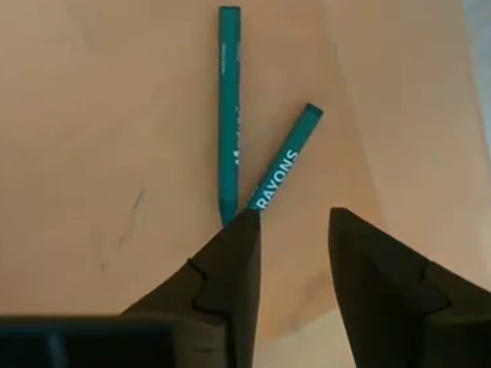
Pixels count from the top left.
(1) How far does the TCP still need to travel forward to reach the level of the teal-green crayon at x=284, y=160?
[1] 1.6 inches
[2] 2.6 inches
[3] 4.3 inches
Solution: [2]
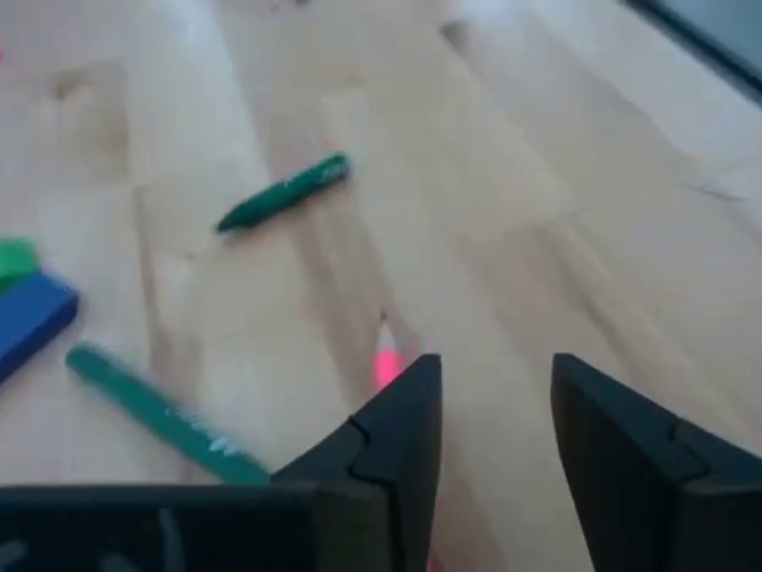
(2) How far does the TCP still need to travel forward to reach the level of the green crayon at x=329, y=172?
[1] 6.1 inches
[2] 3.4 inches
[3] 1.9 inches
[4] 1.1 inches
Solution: [2]
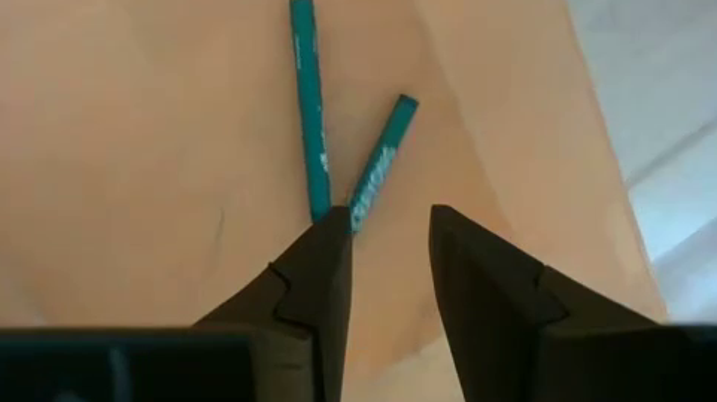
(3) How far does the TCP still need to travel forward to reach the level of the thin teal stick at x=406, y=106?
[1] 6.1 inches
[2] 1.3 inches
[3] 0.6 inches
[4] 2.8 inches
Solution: [4]
